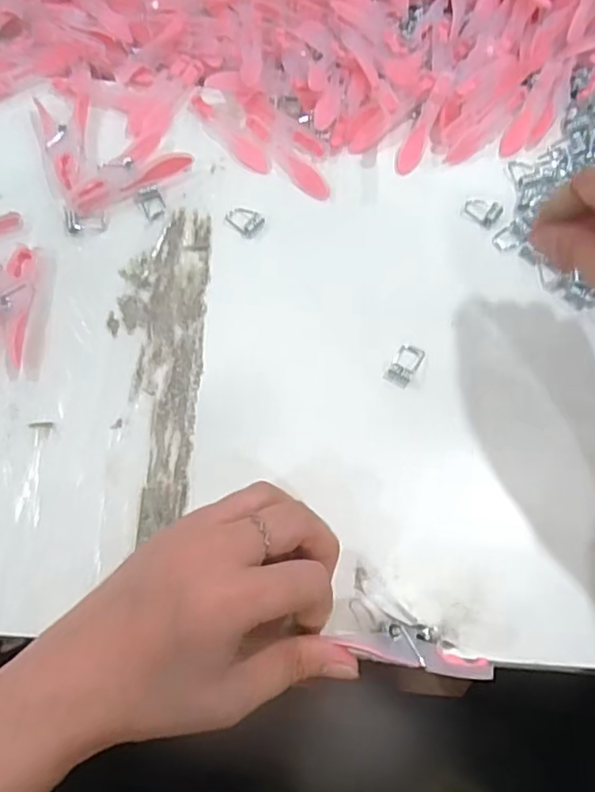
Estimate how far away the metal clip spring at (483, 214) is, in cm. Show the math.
Edge pixels: (463, 211), (502, 211)
Real span ≈ 2.5 cm
Apparent span = 502 − 463 = 39 px
Focal length ≈ 610 px
Depth = focal length × real span / apparent span = 610 × 2.5 / 39 = 39.1 cm
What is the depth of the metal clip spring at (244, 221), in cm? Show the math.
Edge pixels: (229, 211), (256, 235)
Real span ≈ 2.2 cm
Apparent span = √((256 − 229)² + (235 − 211)²) = 36 px
Depth = focal length × real span / apparent span = 610 × 2.2 / 36 = 37.3 cm
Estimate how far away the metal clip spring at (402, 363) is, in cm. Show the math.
Edge pixels: (416, 347), (393, 384)
Real span ≈ 2.4 cm
Apparent span = √((416 − 393)² + (384 − 347)²) = 44 px
Depth = focal length × real span / apparent span = 610 × 2.4 / 44 = 33.3 cm
